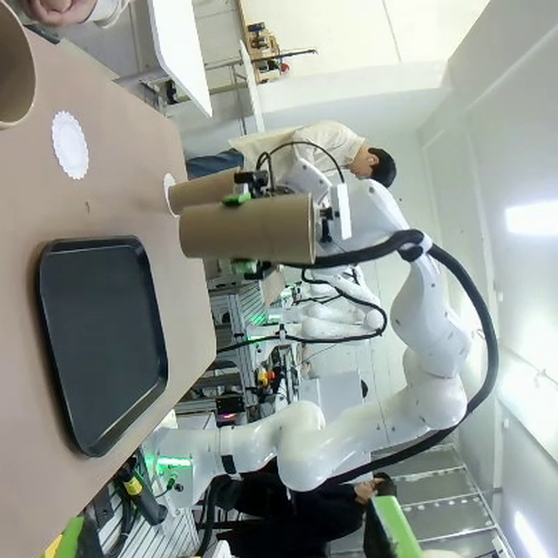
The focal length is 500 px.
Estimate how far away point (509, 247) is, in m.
3.455
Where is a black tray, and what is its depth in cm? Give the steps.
Location: (98, 309)
Edges: (85, 241), (122, 431)
Apparent size = √((122 - 85)² + (431 - 241)²) = 194 px
Physical size ≈ 25.8 cm
Depth = focal length · physical size / apparent size = 500 · 25.8 / 194 = 66.5 cm
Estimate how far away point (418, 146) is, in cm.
492.9
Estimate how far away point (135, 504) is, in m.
0.952
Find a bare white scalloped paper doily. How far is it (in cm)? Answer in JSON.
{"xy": [68, 138], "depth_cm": 60.9}
